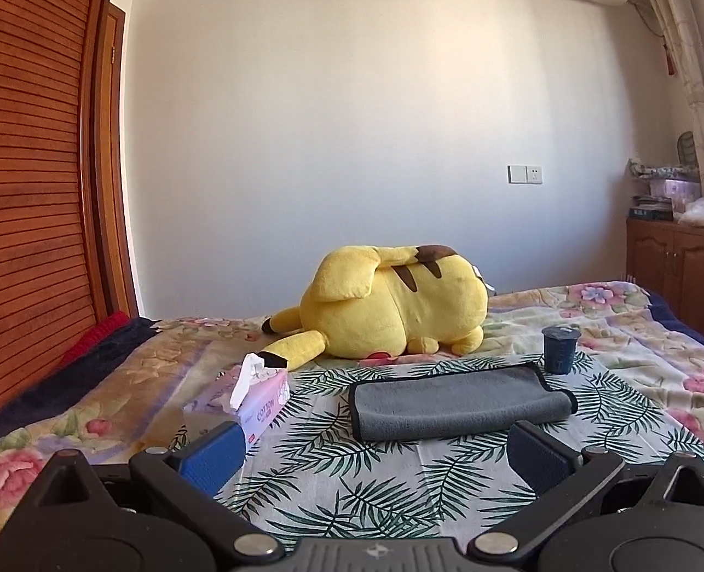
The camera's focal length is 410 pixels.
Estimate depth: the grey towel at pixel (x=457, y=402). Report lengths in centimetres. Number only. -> 52.0
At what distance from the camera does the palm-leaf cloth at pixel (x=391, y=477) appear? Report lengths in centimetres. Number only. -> 38.8
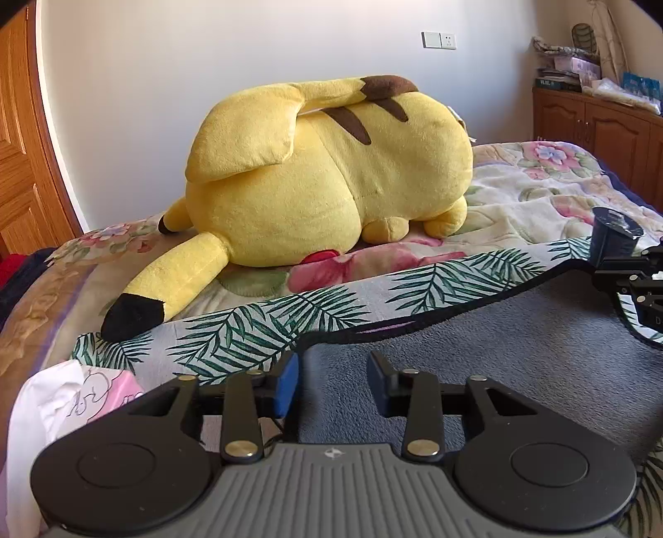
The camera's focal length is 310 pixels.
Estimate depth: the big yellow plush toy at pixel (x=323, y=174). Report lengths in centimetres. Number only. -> 32.7
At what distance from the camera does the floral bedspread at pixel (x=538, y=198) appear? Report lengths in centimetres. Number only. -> 44.3
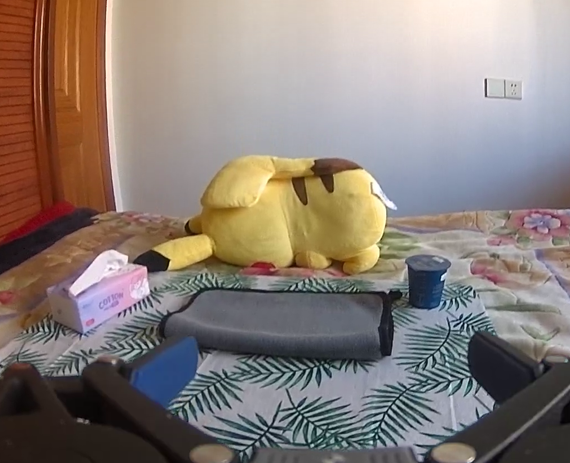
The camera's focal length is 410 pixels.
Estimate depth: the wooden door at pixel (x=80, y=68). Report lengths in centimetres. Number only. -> 173.7
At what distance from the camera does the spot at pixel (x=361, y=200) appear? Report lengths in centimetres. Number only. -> 77.2
